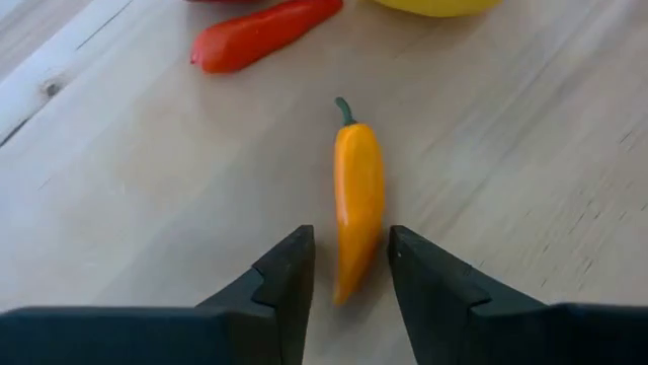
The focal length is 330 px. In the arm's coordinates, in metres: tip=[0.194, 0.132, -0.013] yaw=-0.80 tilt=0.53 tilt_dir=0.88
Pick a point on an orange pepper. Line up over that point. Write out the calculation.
Orange pepper: at (358, 193)
Spot straight below the gripper: (356, 242)
Gap right in the image: about 0.000 m
Gap up in the image: about 0.015 m
Image right, in the arm's axes = (cos(yaw), sin(yaw)) = (cos(-0.80), sin(-0.80)) = (0.697, -0.717)
Image up, in the arm's axes = (-sin(yaw), cos(yaw)) = (0.717, 0.697)
Move = gap right * image right + gap up * image up = 0.000 * (0.697, -0.717) + 0.015 * (0.717, 0.697) = (0.011, 0.010) m
Target = tip + move = (0.194, 0.132) + (0.011, 0.010) = (0.205, 0.142) m
Length of the move = sqrt(0.011^2 + 0.010^2) = 0.015 m
Lined up before moving (within 0.02 m)? 0.015 < 0.02, so yes
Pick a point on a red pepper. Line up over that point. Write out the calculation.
Red pepper: at (265, 34)
Spot straight below the gripper: (356, 242)
Gap right in the image: about -0.030 m
Gap up in the image: about 0.071 m
Image right, in the arm's axes = (cos(yaw), sin(yaw)) = (cos(-0.80), sin(-0.80)) = (0.697, -0.717)
Image up, in the arm's axes = (-sin(yaw), cos(yaw)) = (0.717, 0.697)
Move = gap right * image right + gap up * image up = -0.030 * (0.697, -0.717) + 0.071 * (0.717, 0.697) = (0.030, 0.071) m
Target = tip + move = (0.194, 0.132) + (0.030, 0.071) = (0.224, 0.203) m
Length of the move = sqrt(0.030^2 + 0.071^2) = 0.077 m
Lined up before moving (within 0.02 m)? 0.077 >= 0.02, so no
